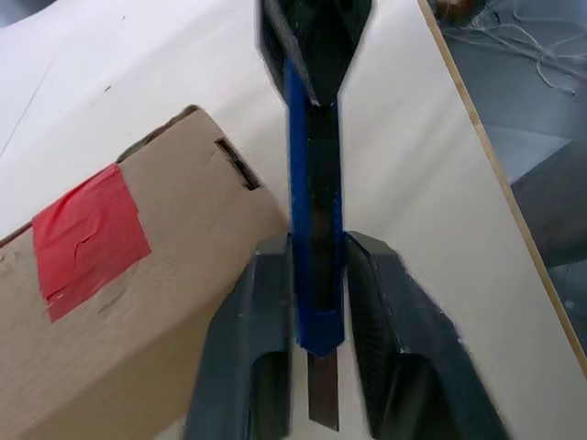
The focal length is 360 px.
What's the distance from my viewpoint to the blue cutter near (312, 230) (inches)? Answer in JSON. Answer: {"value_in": 3.8}
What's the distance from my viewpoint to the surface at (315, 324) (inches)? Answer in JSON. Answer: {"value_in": 3.8}
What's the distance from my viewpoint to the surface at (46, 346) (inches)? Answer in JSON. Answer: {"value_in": 4.1}
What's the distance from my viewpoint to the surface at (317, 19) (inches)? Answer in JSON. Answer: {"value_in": 3.7}
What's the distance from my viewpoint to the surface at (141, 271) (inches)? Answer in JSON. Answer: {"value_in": 4.3}
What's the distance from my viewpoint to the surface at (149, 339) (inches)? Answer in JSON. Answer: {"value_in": 3.9}
